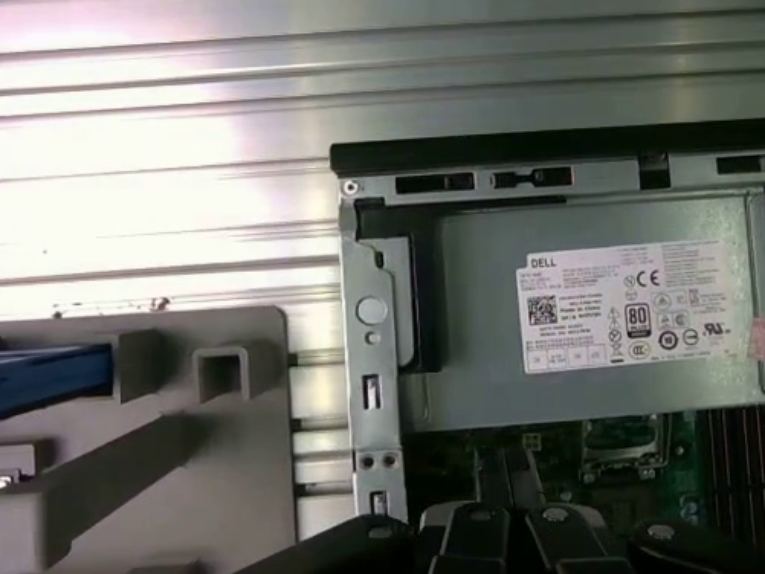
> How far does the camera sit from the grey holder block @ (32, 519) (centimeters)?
About 21.9 centimeters.
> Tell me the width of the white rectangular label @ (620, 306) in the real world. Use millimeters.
Something like 42 millimeters.
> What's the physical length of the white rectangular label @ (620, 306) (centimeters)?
7.6 centimeters or so.
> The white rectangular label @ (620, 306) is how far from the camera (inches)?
It's roughly 8.5 inches from the lens.
